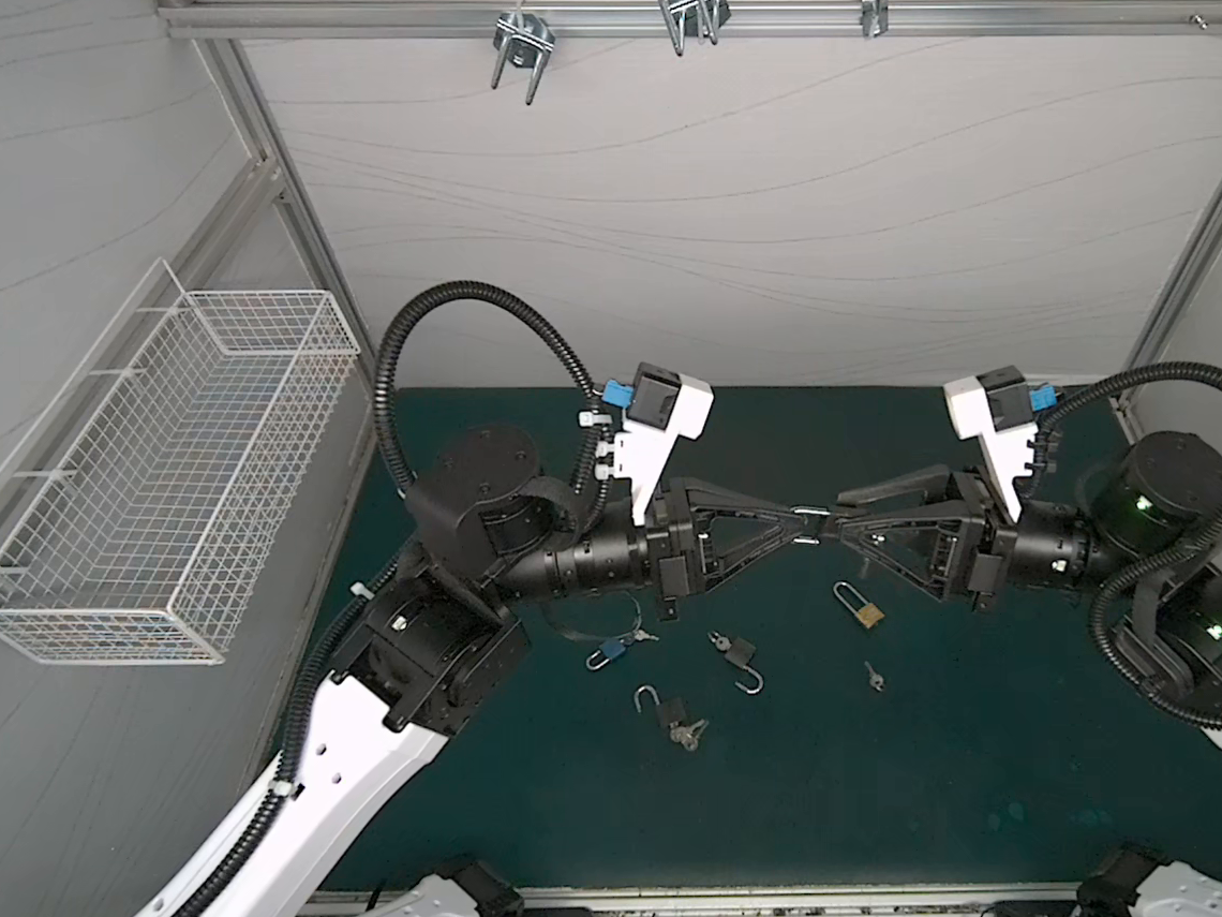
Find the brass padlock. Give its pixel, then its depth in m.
(865, 610), 0.980 m
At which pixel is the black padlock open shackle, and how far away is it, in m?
(741, 651), 0.948 m
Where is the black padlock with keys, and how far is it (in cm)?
(673, 712), 89.8 cm
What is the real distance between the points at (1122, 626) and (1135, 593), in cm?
2.3
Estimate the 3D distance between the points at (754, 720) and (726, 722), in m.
0.033
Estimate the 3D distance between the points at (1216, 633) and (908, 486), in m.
0.202
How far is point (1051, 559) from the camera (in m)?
0.502
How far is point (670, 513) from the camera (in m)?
0.484
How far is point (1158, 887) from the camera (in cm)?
64.3
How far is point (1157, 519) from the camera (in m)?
0.448
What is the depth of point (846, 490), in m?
0.547
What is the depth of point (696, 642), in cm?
95.6
